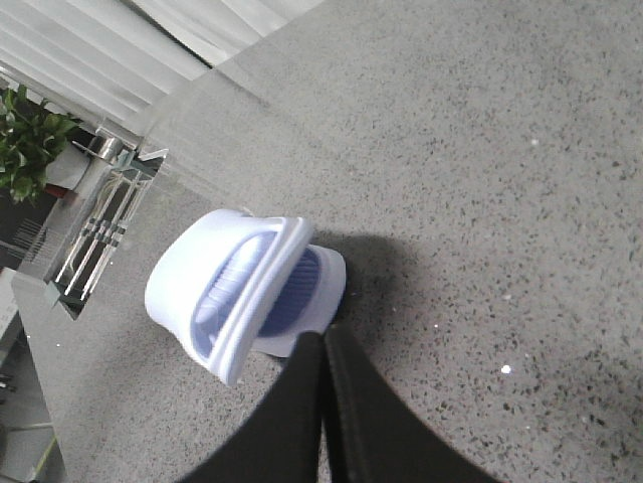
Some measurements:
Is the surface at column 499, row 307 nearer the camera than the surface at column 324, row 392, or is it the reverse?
surface at column 324, row 392

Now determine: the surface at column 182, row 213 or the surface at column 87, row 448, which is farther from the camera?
surface at column 182, row 213

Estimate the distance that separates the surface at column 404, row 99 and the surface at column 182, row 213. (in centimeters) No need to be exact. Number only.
40

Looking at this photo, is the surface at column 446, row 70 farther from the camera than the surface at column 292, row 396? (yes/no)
yes

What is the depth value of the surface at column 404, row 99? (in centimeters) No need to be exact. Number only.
39

